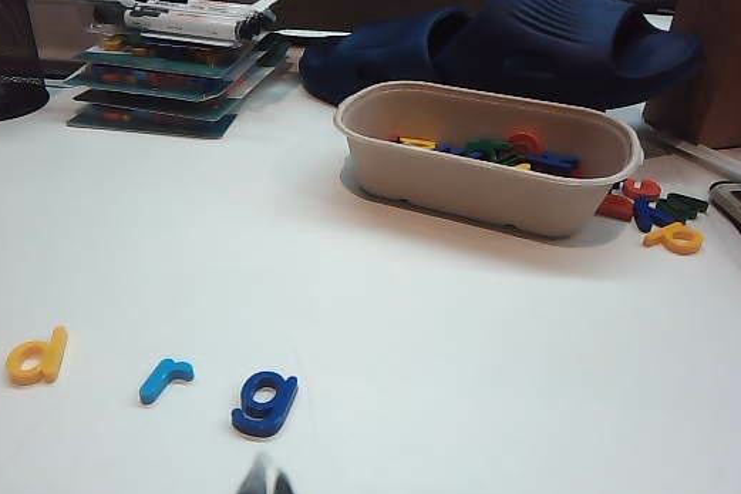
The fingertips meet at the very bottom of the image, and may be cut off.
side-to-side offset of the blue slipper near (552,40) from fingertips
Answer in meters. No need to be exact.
right by 0.16
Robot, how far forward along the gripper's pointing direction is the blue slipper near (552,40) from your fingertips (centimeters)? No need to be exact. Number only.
41
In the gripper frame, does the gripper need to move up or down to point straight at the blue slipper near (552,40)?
down
